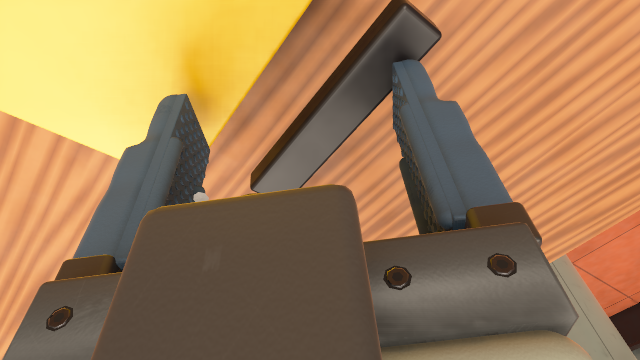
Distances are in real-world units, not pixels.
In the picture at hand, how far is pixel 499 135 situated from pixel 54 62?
0.24m

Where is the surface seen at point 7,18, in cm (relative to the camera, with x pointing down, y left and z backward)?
(-5.6, 10.8, -13.9)

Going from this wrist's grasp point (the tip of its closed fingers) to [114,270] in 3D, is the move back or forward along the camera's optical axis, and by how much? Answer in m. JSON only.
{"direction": "back", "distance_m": 0.063}

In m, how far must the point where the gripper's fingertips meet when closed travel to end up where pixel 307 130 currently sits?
0.01

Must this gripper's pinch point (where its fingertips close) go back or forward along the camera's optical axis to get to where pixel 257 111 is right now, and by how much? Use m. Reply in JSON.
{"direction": "forward", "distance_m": 0.075}

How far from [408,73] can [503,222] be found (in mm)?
69

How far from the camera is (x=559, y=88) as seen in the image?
240 mm

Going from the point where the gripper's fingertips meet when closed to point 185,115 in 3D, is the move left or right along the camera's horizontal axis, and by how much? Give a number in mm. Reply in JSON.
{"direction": "left", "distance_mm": 38}

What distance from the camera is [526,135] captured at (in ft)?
0.86

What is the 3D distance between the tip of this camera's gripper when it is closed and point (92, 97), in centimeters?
8.2

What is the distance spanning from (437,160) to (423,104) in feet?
0.08

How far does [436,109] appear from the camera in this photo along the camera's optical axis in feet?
0.39

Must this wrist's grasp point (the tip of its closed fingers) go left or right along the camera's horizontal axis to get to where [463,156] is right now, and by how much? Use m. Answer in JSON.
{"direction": "right", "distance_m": 0.046}

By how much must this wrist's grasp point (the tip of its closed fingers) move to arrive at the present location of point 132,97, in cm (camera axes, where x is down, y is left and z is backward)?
(-0.6, 6.7, -0.8)

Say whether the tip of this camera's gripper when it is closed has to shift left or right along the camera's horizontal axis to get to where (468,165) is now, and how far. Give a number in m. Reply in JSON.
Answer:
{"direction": "right", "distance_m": 0.047}

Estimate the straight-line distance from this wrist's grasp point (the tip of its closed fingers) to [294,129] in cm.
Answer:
1.1

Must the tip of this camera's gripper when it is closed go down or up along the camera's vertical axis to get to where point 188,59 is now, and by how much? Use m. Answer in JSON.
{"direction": "up", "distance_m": 0.019}

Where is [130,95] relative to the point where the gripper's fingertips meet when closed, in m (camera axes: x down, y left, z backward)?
(-0.007, 0.067, -0.007)

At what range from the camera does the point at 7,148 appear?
23.2 cm

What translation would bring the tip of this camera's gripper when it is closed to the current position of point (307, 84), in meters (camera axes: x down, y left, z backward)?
(-0.026, -0.003, -0.067)
